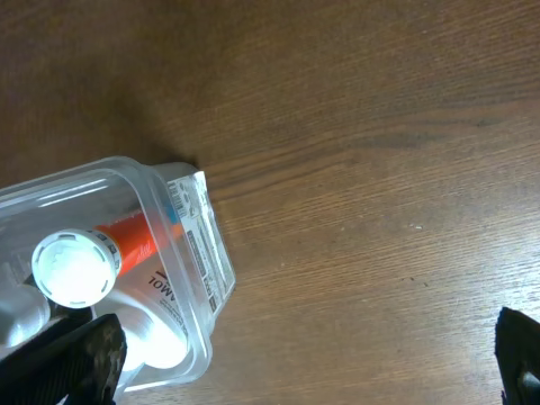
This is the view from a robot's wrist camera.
The distance between the lens and the point at (182, 307) is 20.1cm.
The z-distance from the camera to the point at (9, 154) is 32.1cm.
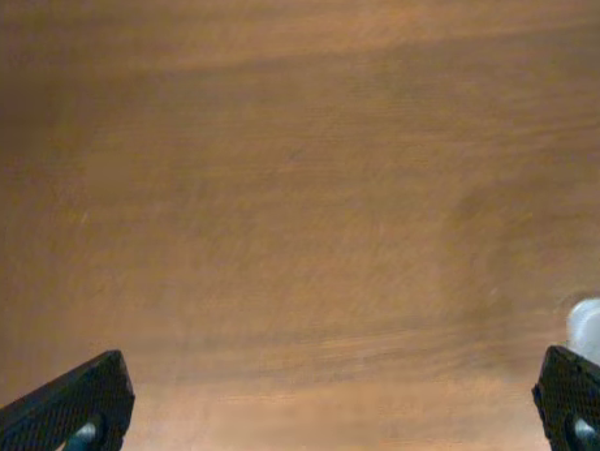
The distance between the lens and the point at (63, 50) is 40.3cm.
The z-distance from the camera to the point at (598, 376) is 7.2cm.
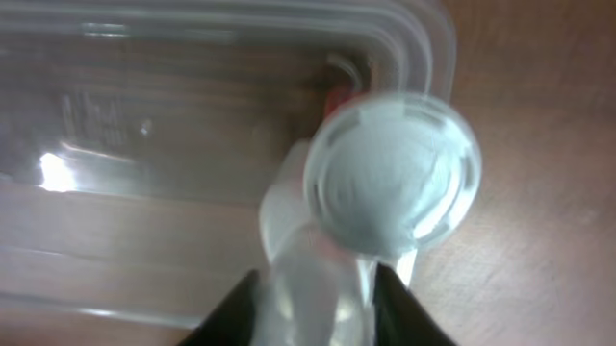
The distance between the lens and the point at (174, 320) is 26.8cm.
The z-distance from the camera to the point at (104, 61) is 20.3cm.
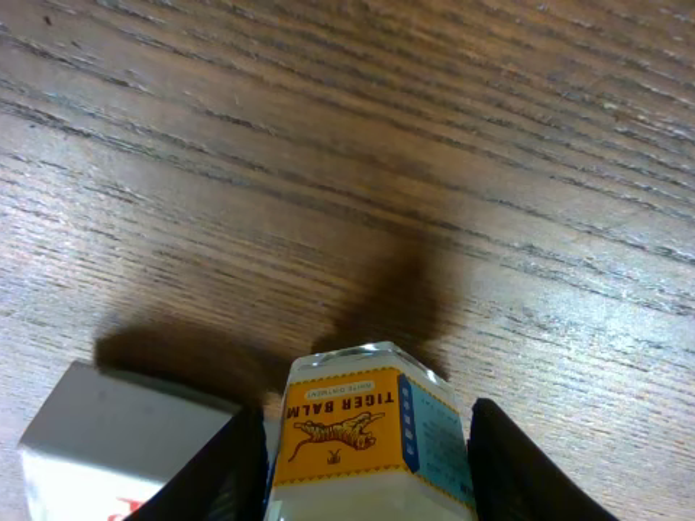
The distance between the lens and the point at (74, 495) is 9.5cm.
The z-distance from the camera to the point at (304, 400) is 8.4cm.
